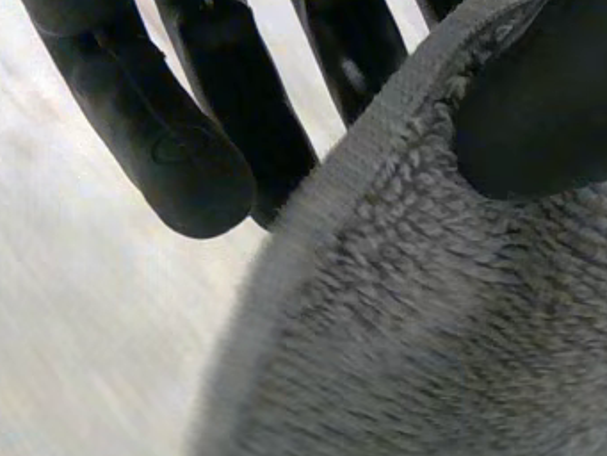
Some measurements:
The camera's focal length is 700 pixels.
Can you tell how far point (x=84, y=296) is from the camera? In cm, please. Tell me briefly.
Estimated at 57.1 centimetres.
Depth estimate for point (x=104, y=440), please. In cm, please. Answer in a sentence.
The depth is 55.4 centimetres.
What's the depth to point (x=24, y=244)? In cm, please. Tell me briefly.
Roughly 57.9 centimetres from the viewpoint.
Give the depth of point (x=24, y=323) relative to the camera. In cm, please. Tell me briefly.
Maybe 57.0 centimetres.
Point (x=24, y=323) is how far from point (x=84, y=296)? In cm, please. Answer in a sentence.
My estimate is 4.9 centimetres.
